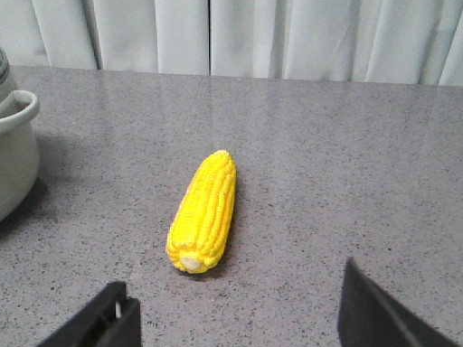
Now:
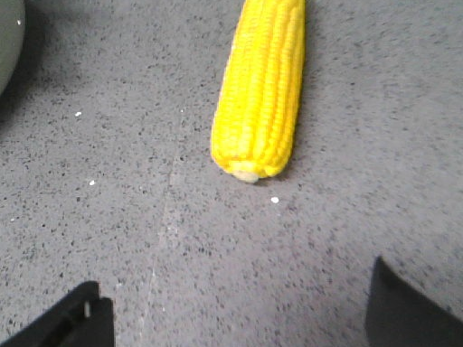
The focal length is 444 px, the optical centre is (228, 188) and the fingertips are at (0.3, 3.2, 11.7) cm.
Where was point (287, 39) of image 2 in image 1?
[223, 187]
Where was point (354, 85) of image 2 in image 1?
[269, 226]
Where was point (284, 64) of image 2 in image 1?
[221, 199]
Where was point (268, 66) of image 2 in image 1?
[210, 198]
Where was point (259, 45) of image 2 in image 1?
[204, 187]
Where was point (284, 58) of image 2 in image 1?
[221, 196]
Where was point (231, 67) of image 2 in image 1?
[185, 199]
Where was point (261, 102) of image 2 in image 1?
[204, 215]
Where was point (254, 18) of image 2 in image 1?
[203, 175]
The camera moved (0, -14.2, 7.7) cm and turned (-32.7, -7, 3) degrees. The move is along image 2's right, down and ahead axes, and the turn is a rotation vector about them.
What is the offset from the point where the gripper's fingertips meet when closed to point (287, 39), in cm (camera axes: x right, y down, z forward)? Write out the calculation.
Match in image 1: (223, 187)
Lens distortion: small
Without the rotation = (223, 187) rotated by (32.7, 7, -3) degrees = (276, -101)
Parallax in y = -101 − 39 = -140 px
Pixels from centre = -101 − 188 = -289 px
Depth = (focal length × move down − pixels from centre × move ahead) ÷ parallax = (444 × (-14.2) − (-289) × 7.7) ÷ (-140) = (-6304.8 − (-2225.3)) ÷ (-140) = -4079.5 ÷ (-140) = 29.1 cm
Right of the camera = (x − centre x) × depth ÷ focal length = (287 − 228) × 29.1 ÷ 444 = 3.9 cm
Down from the camera = (y − centre y) × depth ÷ focal length = (39 − 188) × 29.1 ÷ 444 = -9.8 cm
Offset = (right, down, depth) − fingertips = (3.9, -9.8, 29.1) − (0.3, 3.2, 11.7) = (3.6, -13.0, 17.4) cm
If I closed now, would that point be between the fingertips? no
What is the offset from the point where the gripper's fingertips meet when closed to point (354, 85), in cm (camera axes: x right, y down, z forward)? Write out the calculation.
Match in image 1: (269, 226)
Lens distortion: small
Without the rotation = (269, 226) rotated by (32.7, 7, -3) degrees = (330, -53)
Parallax in y = -53 − 85 = -138 px
Pixels from centre = -53 − 188 = -241 px
Depth = (focal length × move down − pixels from centre × move ahead) ÷ parallax = (444 × (-14.2) − (-241) × 7.7) ÷ (-138) = (-6304.8 − (-1855.7)) ÷ (-138) = -4449.1 ÷ (-138) = 32.2 cm
Right of the camera = (x − centre x) × depth ÷ focal length = (354 − 228) × 32.2 ÷ 444 = 9.1 cm
Down from the camera = (y − centre y) × depth ÷ focal length = (85 − 188) × 32.2 ÷ 444 = -7.5 cm
Offset = (right, down, depth) − fingertips = (9.1, -7.5, 32.2) − (0.3, 3.2, 11.7) = (8.8, -10.7, 20.5) cm
If I closed now, would that point be between the fingertips? no
